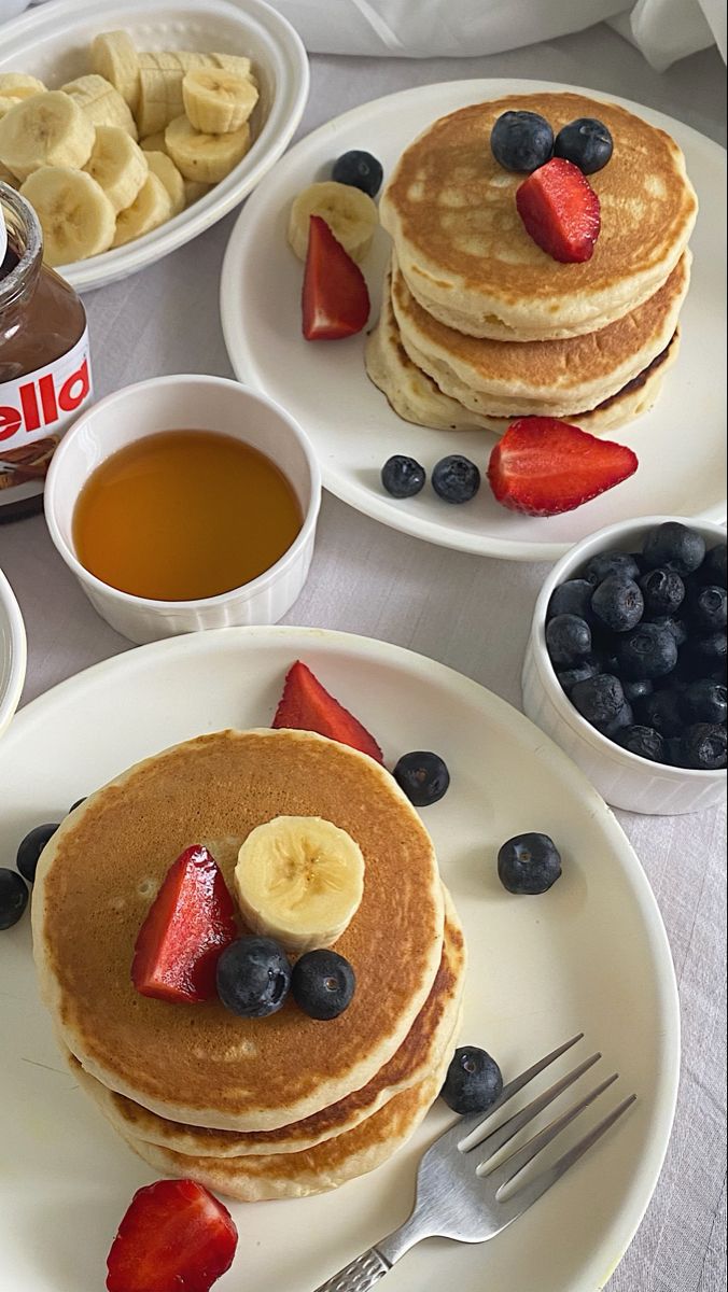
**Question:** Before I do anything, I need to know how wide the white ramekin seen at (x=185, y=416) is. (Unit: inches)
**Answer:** About 3.1 inches

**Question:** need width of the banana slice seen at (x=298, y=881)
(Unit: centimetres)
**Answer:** About 3.1 centimetres

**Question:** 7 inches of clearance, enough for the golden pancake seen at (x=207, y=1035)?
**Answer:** Yes

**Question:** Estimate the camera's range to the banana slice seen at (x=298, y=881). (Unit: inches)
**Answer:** About 17.2 inches

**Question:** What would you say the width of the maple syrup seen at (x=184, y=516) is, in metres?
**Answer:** About 0.066 metres

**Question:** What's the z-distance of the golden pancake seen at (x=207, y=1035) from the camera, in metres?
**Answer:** About 0.436 metres

